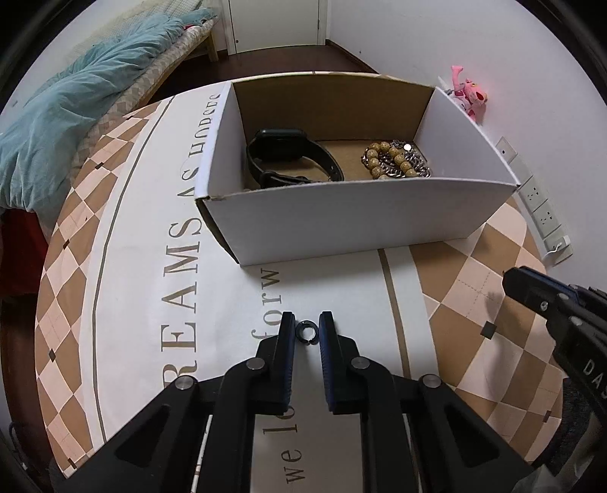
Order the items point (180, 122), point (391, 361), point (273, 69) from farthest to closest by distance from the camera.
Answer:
point (273, 69) → point (180, 122) → point (391, 361)

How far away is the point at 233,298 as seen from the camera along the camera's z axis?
0.451 ft

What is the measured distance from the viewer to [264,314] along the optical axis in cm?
13.4

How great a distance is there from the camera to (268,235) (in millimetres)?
113

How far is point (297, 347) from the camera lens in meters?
0.13

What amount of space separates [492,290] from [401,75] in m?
1.28

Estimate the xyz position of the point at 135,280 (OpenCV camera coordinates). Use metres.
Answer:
(-0.126, 0.017, 0.140)

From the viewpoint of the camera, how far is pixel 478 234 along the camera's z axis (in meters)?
0.16

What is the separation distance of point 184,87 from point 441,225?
1.85m

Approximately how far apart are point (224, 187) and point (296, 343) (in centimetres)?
9.3

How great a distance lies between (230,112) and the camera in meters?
0.12

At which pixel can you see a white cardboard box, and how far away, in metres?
(342, 224), 0.112 metres

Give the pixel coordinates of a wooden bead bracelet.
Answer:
(391,159)

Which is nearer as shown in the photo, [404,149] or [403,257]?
[403,257]

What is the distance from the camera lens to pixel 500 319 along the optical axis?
128 millimetres

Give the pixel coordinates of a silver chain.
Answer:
(417, 165)

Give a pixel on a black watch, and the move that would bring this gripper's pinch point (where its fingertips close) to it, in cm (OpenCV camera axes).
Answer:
[292, 155], offset (-0.9, -11.6, 4.3)

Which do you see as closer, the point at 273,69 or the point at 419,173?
the point at 419,173

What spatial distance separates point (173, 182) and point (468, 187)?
0.727ft

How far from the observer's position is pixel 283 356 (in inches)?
3.24

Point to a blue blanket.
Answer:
(76,106)

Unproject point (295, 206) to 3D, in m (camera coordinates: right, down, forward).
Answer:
(-0.004, -0.021, 0.093)

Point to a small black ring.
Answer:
[305, 331]
